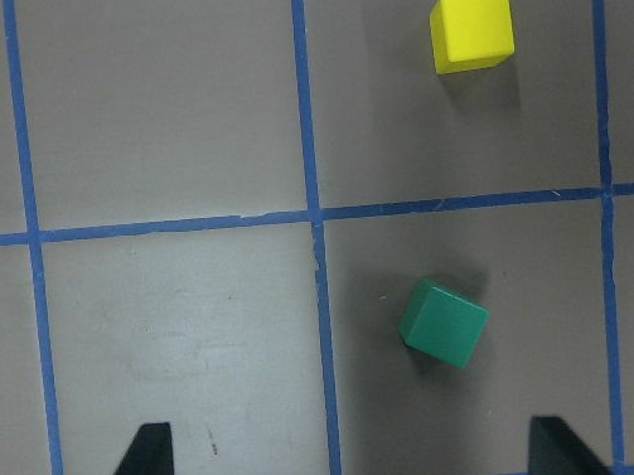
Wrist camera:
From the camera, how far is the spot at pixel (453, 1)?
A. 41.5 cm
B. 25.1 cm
A
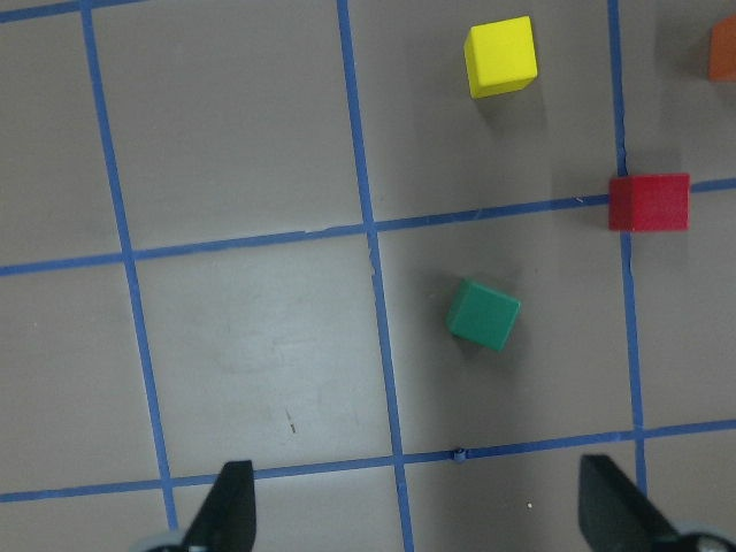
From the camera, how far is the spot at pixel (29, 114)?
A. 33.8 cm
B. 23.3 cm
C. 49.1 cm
C
